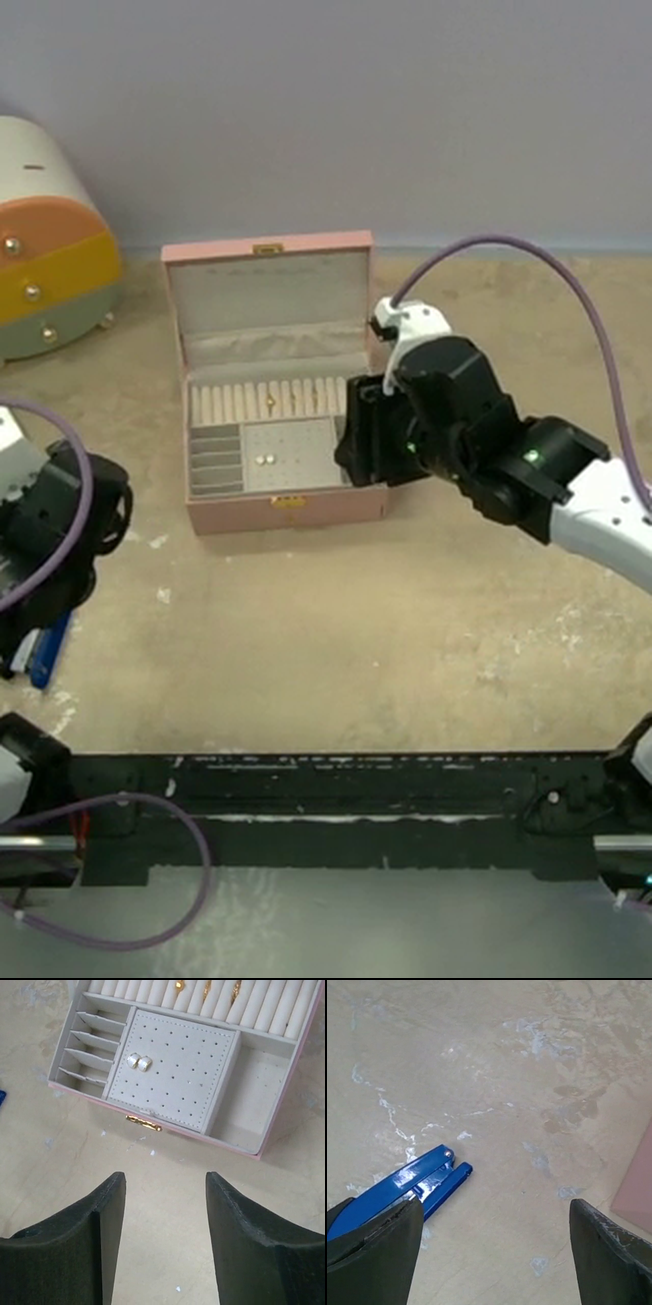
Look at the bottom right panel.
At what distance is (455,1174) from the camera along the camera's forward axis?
28.0 centimetres

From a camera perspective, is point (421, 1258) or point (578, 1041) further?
point (578, 1041)

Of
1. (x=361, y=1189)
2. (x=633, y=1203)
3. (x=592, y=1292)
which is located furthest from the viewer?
(x=361, y=1189)

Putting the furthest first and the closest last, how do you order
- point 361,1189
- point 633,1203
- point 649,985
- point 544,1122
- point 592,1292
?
point 649,985 > point 544,1122 > point 361,1189 > point 633,1203 > point 592,1292

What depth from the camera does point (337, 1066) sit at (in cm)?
31.3

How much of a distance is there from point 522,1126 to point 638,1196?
0.12 m

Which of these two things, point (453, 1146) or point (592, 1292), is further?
point (453, 1146)

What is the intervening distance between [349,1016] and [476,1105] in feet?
0.45

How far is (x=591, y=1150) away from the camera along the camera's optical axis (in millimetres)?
324

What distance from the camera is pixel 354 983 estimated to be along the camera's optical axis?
326 millimetres

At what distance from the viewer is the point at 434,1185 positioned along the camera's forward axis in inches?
11.03

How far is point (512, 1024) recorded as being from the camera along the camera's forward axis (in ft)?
1.10

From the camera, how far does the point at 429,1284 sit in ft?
0.96

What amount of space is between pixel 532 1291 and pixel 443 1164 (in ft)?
0.45

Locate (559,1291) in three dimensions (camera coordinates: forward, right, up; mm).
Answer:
(302, 63, -133)

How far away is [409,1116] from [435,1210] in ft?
0.28

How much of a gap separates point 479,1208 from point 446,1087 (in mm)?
114

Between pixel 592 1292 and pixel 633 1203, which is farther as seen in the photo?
pixel 633 1203

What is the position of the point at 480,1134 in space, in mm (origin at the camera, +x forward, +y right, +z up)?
(316, -7, 7)

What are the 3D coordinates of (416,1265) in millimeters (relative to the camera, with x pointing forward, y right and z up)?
(294, -61, -104)

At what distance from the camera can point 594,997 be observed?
34.8cm

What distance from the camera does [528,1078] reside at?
1.077 ft

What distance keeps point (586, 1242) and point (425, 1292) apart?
8.58 inches
